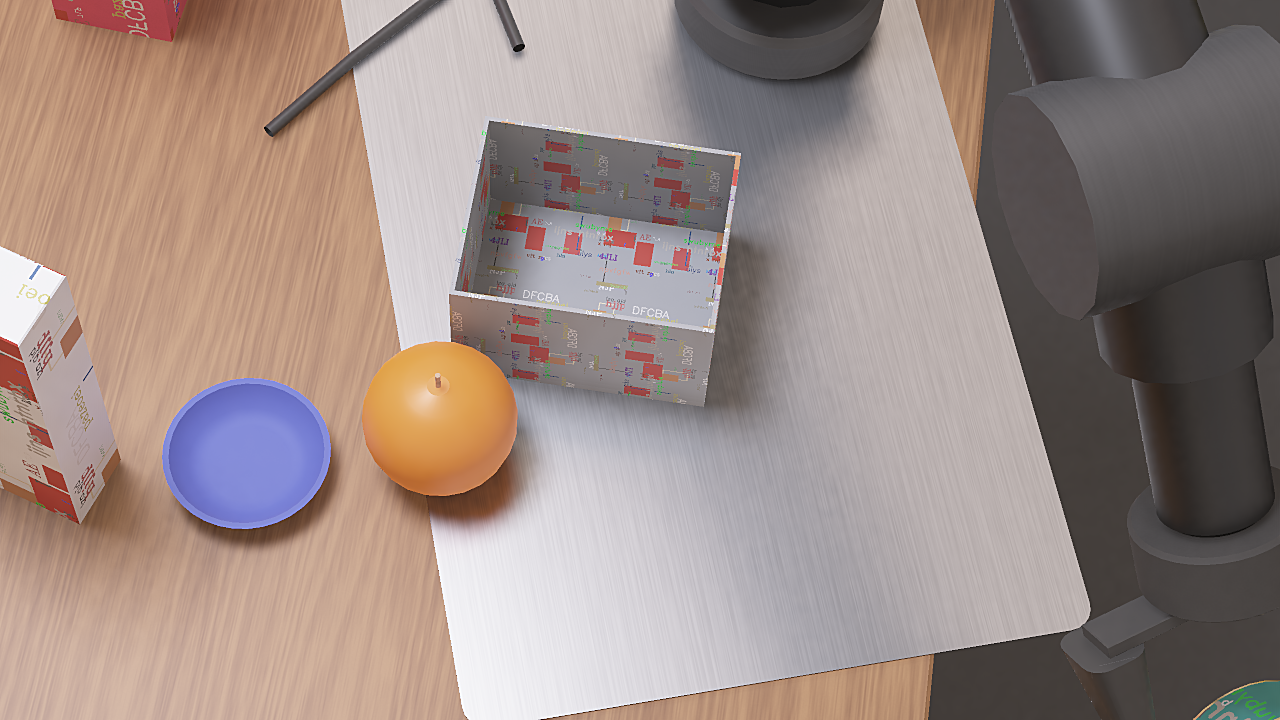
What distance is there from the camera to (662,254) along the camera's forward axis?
1331 mm

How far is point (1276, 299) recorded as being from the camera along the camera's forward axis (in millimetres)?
2081

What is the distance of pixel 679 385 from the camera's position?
4.200 feet

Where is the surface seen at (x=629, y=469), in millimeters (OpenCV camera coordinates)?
(-5, 52, 1279)

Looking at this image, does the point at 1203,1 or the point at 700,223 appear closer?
the point at 700,223

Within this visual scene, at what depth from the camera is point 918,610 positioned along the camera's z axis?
1.251 metres

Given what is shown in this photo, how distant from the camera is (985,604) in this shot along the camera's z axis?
125.4 cm

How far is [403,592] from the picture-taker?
124.6 cm

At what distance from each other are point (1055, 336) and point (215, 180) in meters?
0.890

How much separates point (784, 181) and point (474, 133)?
159mm

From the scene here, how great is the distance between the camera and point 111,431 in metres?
1.243

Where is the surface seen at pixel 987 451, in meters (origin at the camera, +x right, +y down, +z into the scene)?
(0.167, 0.044, 1.291)

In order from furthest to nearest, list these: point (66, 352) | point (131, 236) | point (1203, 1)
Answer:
point (1203, 1) → point (131, 236) → point (66, 352)

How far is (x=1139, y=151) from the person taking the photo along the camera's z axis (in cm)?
91.8

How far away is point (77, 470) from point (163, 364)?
3.62 inches

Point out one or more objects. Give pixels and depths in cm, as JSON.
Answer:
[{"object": "bowl", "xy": [246, 453], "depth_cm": 127.1}]

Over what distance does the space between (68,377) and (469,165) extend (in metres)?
0.270

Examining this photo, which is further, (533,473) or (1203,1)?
(1203,1)
